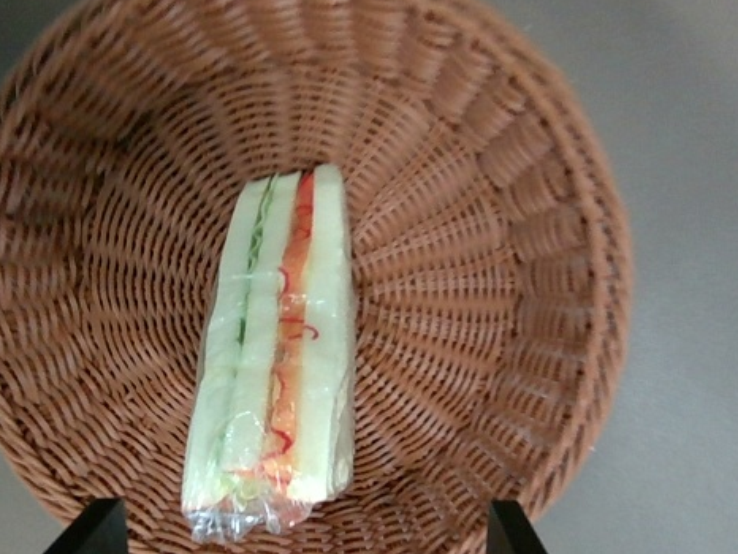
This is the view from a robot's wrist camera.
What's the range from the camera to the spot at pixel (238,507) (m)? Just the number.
0.190
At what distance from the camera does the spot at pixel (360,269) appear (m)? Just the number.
0.292
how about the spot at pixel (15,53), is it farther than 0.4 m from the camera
No
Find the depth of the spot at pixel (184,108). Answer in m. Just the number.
0.290
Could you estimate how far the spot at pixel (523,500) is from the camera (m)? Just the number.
0.260
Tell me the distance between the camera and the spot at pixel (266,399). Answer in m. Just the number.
0.203
